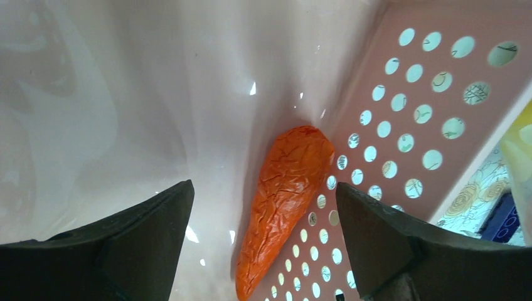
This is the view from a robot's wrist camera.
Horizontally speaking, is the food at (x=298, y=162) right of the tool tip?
Yes
